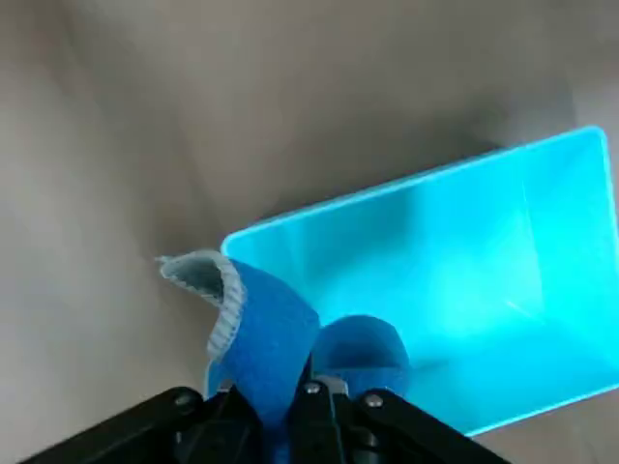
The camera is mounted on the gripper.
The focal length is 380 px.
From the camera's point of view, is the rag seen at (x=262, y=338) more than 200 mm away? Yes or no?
No

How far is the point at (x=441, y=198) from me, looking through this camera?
Looks like 393 mm.

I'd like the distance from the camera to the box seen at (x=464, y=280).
410 mm from the camera.

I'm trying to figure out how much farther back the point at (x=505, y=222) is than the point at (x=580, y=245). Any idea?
Something like 57 mm.

